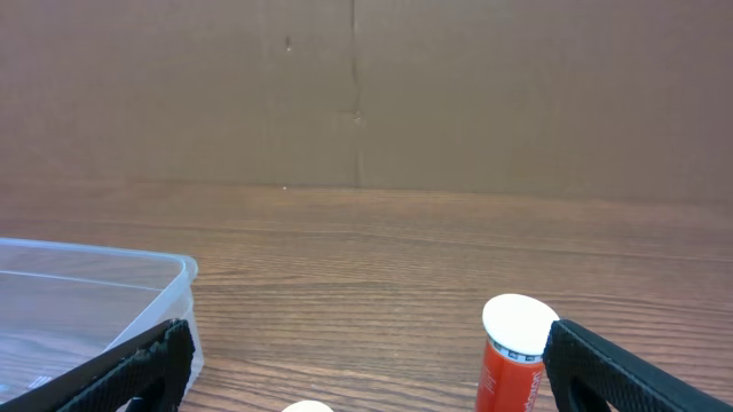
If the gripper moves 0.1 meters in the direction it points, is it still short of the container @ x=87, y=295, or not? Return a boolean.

True

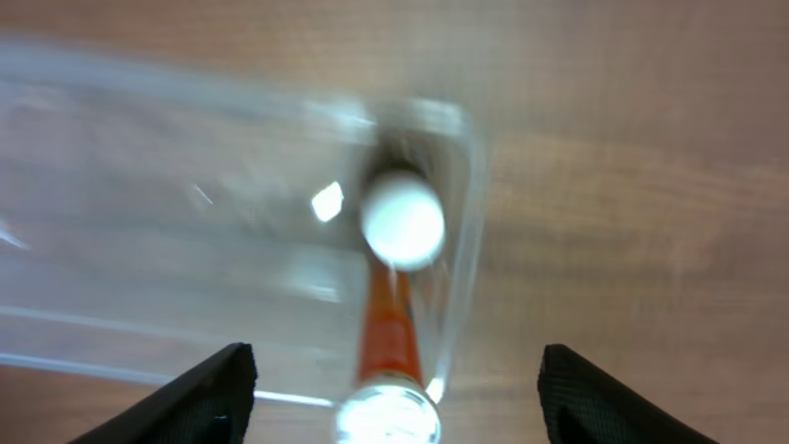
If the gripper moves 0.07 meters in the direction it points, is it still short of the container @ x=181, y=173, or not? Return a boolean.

True

